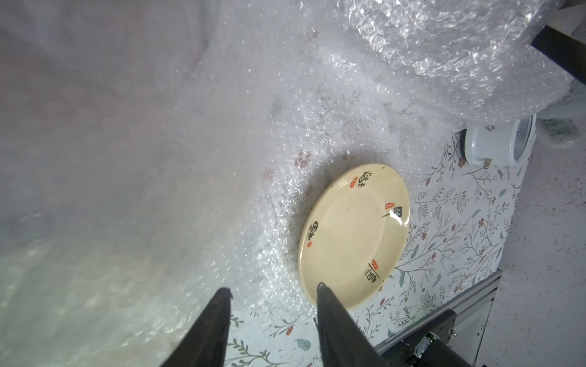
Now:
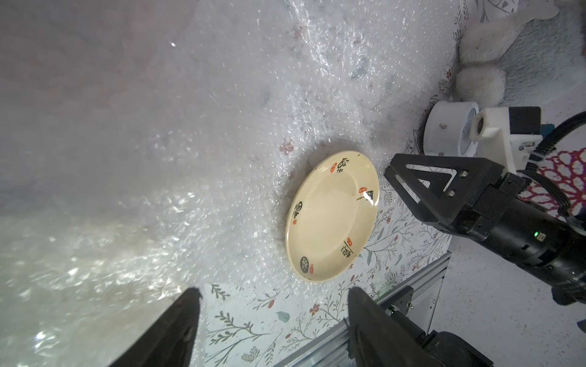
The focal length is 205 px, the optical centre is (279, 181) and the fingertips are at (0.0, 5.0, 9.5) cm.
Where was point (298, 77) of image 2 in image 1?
[310, 84]
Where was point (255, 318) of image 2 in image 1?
[272, 346]
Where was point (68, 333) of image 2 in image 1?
out of view
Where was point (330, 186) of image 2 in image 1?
[350, 203]
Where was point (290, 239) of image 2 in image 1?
[304, 264]
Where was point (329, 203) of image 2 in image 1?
[350, 222]
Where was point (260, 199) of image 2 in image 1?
[271, 219]
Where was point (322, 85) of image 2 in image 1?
[338, 91]
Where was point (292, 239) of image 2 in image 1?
[306, 262]
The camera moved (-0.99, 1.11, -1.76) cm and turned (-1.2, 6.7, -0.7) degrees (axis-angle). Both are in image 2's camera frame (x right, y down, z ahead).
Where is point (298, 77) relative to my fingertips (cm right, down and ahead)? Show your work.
In image 1: (310, 84)
Lens distortion: small
With the camera's turn undone = (310, 84) rotated by (1.2, -6.7, 0.7) degrees = (287, 80)
Parallax in x = 287 - 298 = -11 px
Pixels from centre = 287 - 279 = 8 px
Depth = (focal length · move right - pixels from centre · move ahead) / parallax = (205 · (-0.99) - 8 · (-1.76)) / (-11) = (-202.95 - (-14.08)) / (-11) = -188.87 / (-11) = 17.2 cm
Right of the camera ≈ 1.7 cm
Down from the camera ≈ -8.2 cm
Offset = (right, down, depth) - fingertips = (1.7, -8.2, 17.2) - (0.0, 5.0, 9.5) = (1.7, -13.2, 7.7) cm
Between the fingers? no
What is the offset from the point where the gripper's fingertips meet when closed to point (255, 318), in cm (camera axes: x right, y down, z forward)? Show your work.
In image 1: (272, 346)
Lens distortion: small
With the camera's turn undone = (272, 346) rotated by (1.2, -6.7, 0.7) degrees = (246, 341)
Parallax in y = 341 - 318 = 23 px
Pixels from centre = 341 - 181 = 160 px
Depth = (focal length · move down - pixels from centre · move ahead) / parallax = (205 · 1.11 - 160 · (-1.76)) / 23 = (227.55 - (-281.6)) / 23 = 509.15 / 23 = 22.1 cm
Right of the camera ≈ -2.5 cm
Down from the camera ≈ 13.8 cm
Offset = (right, down, depth) - fingertips = (-2.5, 13.8, 22.1) - (0.0, 5.0, 9.5) = (-2.5, 8.8, 12.6) cm
Between the fingers? no
